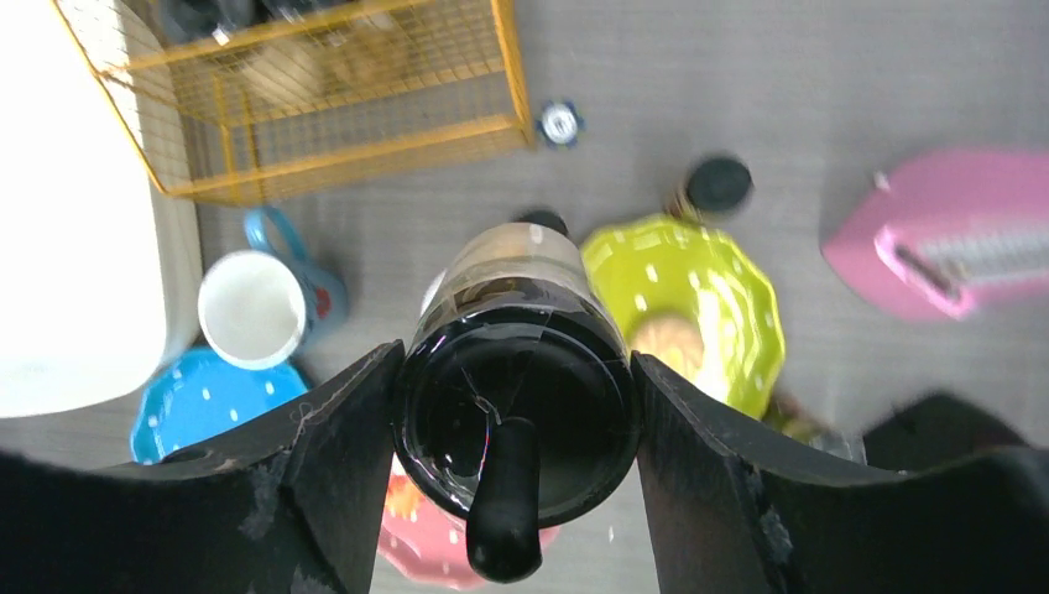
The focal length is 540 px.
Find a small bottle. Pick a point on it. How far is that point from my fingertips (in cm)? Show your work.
Where the fingertips would meet: at (516, 359), depth ≈ 14.9 cm
Small bottle: at (715, 188), depth ≈ 34.0 cm
Ahead = object depth - fingertip depth = 34.0 - 14.9 = 19.1 cm
Right of the fingertips ≈ 12.3 cm
Down from the fingertips ≈ -8.7 cm
Total distance = √(ahead² + right² + down²) = √(19.1² + 12.3² + (-8.7)²) = 24.3 cm
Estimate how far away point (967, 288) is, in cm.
34.9
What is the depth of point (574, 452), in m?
0.12
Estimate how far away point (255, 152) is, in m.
0.48
